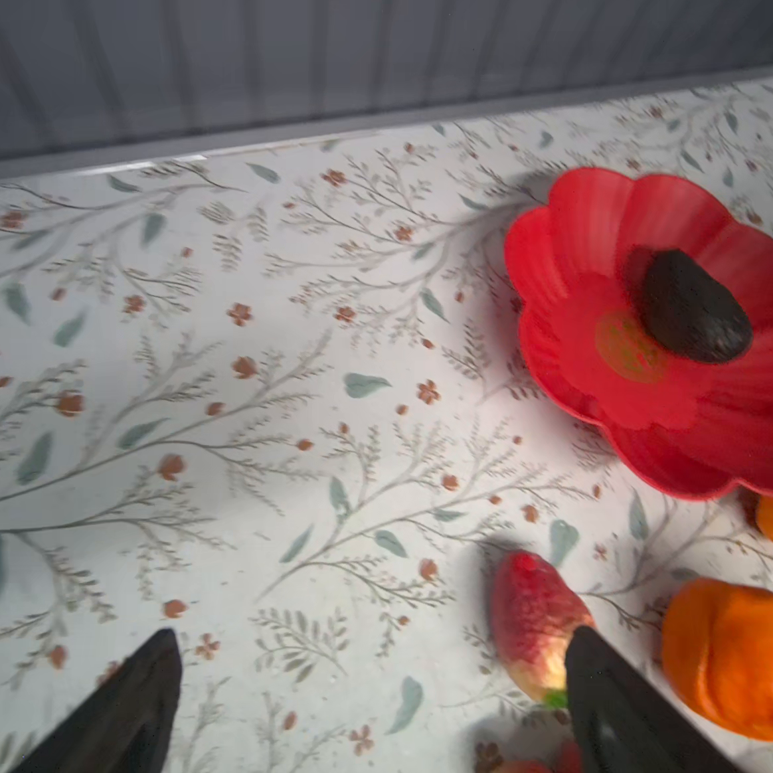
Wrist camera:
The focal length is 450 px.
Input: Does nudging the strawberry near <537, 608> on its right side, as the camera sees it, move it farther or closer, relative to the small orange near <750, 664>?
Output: Farther
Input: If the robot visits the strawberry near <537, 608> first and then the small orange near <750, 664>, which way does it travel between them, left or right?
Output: Right
